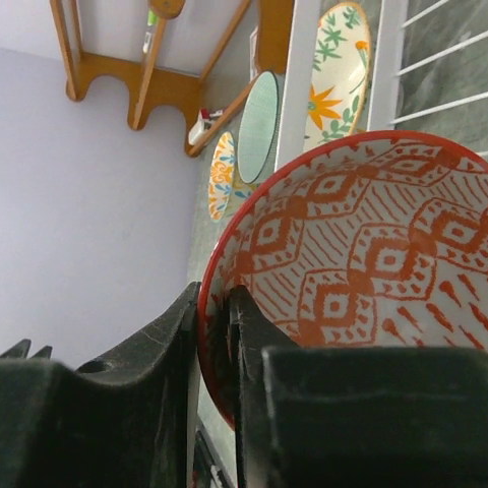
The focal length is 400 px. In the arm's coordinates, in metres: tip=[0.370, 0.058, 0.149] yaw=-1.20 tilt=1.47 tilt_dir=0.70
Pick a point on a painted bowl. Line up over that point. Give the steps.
Painted bowl: pixel (387, 238)
Where the gripper would land: (369, 297)
Offset right in the picture ~ 0.011 m
Offset up in the picture ~ 0.023 m
Picture right, in the arm's axes = (cos(yaw), sin(yaw)) = (cos(-1.20), sin(-1.20)) = (0.362, -0.932)
Picture up, in the arm's axes = (-sin(yaw), cos(yaw)) = (0.932, 0.362)
Move = offset right * picture right + offset up * picture up = 0.011 * (0.362, -0.932) + 0.023 * (0.932, 0.362) = (0.025, -0.002) m
Target = tip + move = (0.370, 0.058) + (0.025, -0.002) = (0.395, 0.056) m
Distance to move = sqrt(0.025**2 + (-0.002)**2) = 0.025 m
Lined up before the move (within 0.02 m)? 0.025 >= 0.02, so no
